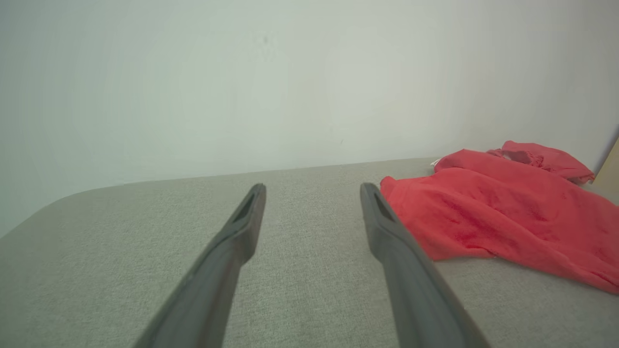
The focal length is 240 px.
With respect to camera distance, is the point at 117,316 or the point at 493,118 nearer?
the point at 117,316

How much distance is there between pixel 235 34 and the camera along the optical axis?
1.654 feet

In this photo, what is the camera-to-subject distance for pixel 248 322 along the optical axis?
198 mm

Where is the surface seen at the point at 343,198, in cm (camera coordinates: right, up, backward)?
(5.2, -2.2, -36.2)

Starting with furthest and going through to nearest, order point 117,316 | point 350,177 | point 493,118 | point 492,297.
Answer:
point 493,118 > point 350,177 > point 492,297 > point 117,316

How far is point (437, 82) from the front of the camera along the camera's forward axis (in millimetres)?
653

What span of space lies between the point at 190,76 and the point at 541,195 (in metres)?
0.672

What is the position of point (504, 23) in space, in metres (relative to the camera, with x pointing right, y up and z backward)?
(0.548, 0.453, -0.623)

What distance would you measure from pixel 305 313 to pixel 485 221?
8.56 inches

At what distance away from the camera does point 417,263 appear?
70 millimetres

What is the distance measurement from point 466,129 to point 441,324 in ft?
2.820

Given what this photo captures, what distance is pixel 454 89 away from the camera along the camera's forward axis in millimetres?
674

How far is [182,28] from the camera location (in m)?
0.479

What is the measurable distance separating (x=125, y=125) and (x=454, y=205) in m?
0.670

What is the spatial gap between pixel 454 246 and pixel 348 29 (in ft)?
1.752

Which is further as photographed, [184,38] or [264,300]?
[184,38]

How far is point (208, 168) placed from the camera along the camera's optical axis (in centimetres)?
61.3

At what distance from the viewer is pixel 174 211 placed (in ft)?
1.094

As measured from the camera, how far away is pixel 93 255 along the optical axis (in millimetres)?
259

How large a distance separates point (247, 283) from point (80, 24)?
0.617 metres

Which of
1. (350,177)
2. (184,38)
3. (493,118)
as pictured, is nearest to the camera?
(350,177)

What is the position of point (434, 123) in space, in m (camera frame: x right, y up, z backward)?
(0.383, 0.186, -0.707)

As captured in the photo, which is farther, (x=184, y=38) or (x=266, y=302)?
(x=184, y=38)
